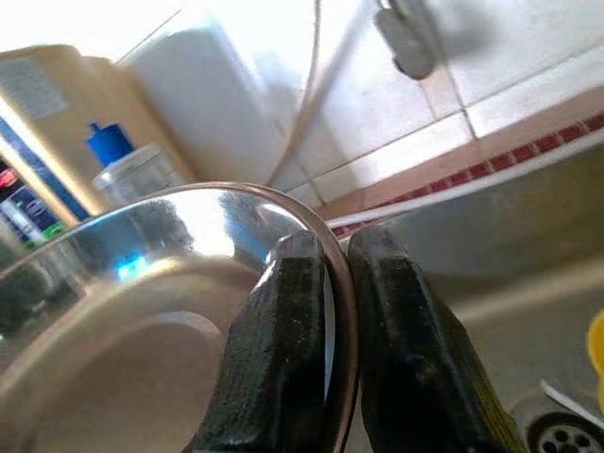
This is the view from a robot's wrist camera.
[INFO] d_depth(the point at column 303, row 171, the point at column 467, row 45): 10 centimetres.
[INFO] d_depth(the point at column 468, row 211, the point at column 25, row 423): 18 centimetres.
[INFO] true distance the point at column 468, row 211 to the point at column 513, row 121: 12 centimetres.
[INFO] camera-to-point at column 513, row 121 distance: 39 centimetres.
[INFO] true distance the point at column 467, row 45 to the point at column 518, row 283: 24 centimetres.
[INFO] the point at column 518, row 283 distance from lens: 37 centimetres.
